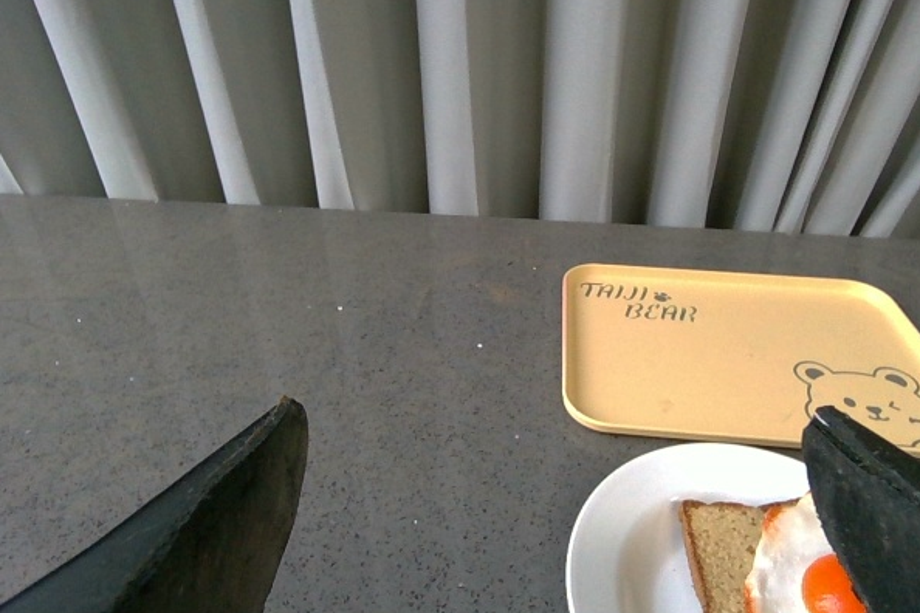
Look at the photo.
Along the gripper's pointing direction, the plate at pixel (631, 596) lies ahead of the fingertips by 12.5cm.
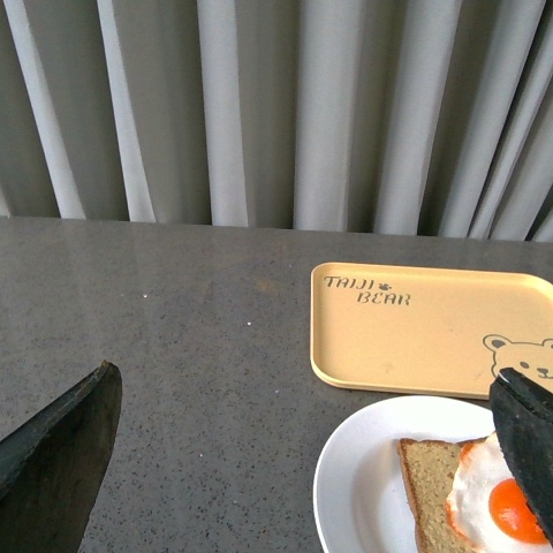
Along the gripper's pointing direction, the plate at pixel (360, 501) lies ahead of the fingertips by 13.0cm.
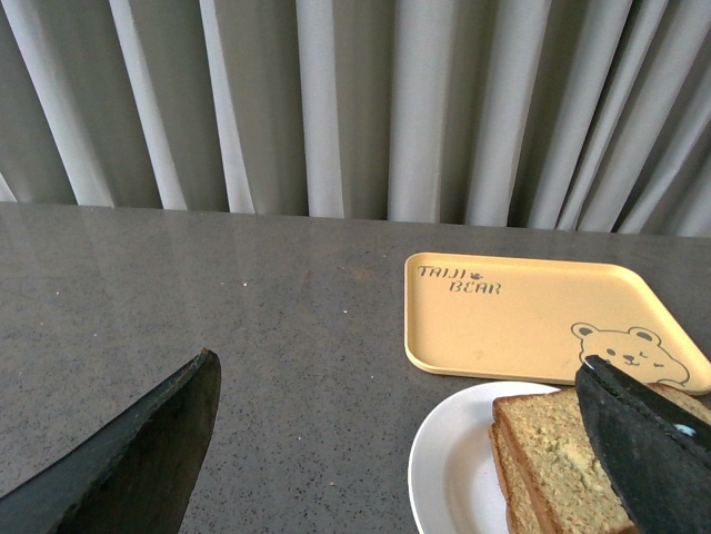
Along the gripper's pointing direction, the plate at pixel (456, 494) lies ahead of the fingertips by 12.4cm.
